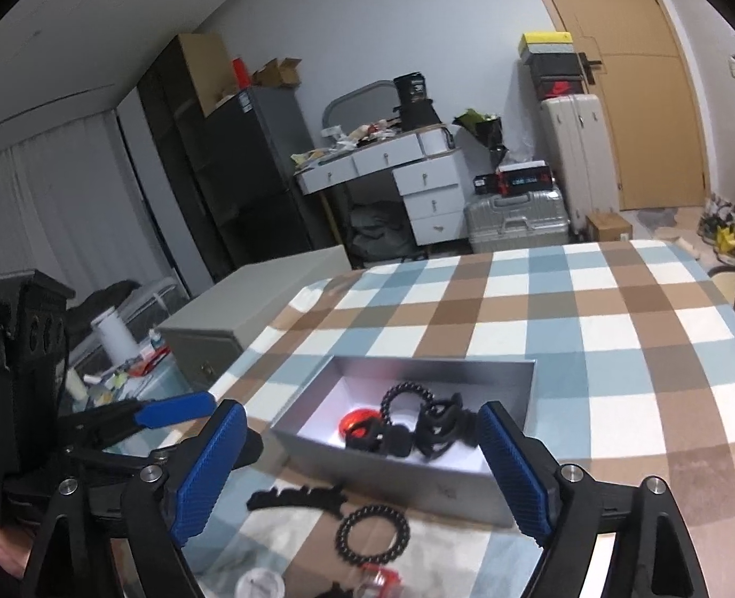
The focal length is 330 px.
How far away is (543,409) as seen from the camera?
236 mm

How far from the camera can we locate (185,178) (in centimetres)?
237.5

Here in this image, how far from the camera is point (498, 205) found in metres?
1.33

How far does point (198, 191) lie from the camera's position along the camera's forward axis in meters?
2.40

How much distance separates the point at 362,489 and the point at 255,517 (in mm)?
102

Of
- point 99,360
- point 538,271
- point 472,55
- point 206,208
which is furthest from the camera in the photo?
point 206,208

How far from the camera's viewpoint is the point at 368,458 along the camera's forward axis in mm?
184

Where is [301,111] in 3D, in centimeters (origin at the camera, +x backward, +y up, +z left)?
(-214.7, 140.3, 48.8)

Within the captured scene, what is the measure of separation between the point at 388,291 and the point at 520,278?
220mm

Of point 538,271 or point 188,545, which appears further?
point 538,271

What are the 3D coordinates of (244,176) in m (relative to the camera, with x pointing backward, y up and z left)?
(-2.073, 0.859, 0.849)

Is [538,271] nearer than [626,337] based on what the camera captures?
No

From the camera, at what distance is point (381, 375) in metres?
0.28

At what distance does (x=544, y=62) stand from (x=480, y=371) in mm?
1697

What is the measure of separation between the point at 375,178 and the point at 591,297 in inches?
80.01

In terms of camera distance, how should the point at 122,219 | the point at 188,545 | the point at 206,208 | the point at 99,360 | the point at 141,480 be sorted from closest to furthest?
the point at 141,480, the point at 188,545, the point at 99,360, the point at 206,208, the point at 122,219

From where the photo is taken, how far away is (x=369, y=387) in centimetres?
30.0

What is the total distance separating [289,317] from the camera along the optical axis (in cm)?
59.2

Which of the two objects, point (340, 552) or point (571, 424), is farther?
point (571, 424)

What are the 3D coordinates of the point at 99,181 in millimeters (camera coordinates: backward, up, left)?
(-2400, 1254, 2762)

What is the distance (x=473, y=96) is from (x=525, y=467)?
7.044ft

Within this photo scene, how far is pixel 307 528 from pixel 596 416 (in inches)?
9.64

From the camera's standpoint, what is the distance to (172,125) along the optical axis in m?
2.14
